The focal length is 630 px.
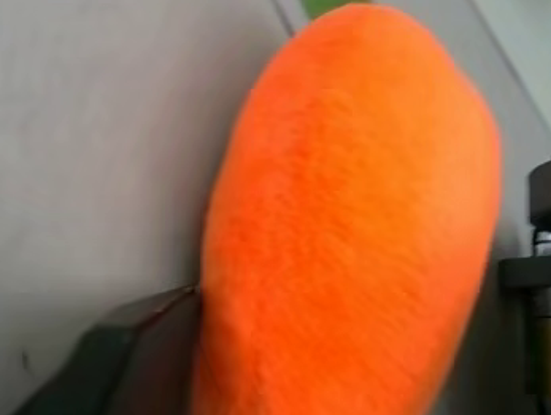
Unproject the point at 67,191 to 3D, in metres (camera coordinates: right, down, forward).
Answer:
(-0.030, -0.002, 0.096)

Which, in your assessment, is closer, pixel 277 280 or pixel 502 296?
pixel 277 280

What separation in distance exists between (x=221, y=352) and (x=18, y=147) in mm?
40

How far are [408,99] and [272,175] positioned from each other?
0.084 ft

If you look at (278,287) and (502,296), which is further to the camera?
(502,296)

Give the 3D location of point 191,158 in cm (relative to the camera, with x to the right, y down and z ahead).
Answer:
(-1.5, -0.9, 11.6)

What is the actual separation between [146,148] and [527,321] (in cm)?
20.6

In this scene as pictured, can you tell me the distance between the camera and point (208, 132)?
12.0cm

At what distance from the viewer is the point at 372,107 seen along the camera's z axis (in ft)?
0.325

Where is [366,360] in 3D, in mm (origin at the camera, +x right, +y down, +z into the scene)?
(14, 23, 93)

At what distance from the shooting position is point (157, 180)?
109 millimetres

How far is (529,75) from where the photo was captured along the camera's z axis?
32.0 centimetres

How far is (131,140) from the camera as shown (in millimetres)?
106

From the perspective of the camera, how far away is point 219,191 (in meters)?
0.107

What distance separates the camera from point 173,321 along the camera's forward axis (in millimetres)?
87

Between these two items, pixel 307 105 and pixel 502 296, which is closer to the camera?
pixel 307 105

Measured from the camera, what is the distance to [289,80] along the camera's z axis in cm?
10.5

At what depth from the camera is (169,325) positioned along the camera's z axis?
85 millimetres

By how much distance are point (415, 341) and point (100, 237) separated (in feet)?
0.167

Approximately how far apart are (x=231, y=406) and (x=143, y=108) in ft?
0.167

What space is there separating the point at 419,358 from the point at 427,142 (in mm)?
35
